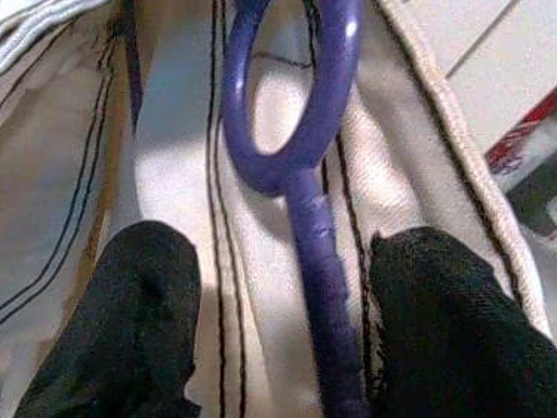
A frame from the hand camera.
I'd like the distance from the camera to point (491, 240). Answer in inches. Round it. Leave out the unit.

4

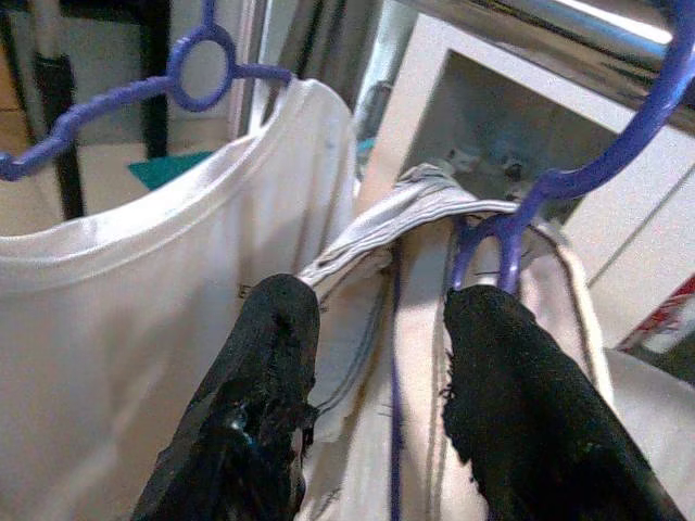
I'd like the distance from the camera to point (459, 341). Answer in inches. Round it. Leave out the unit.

4

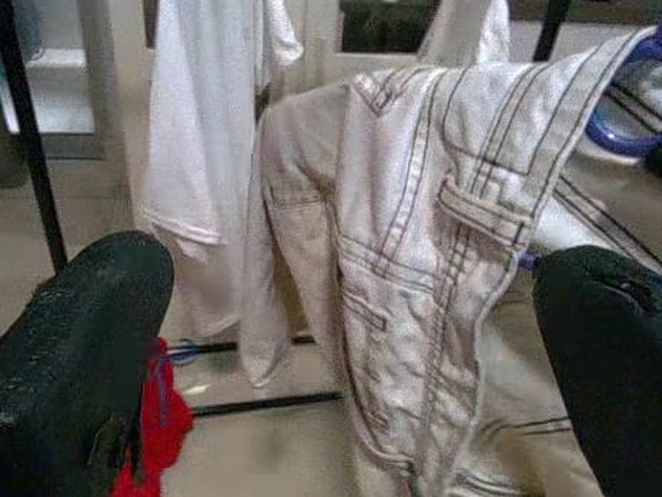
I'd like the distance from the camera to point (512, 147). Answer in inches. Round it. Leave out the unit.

10

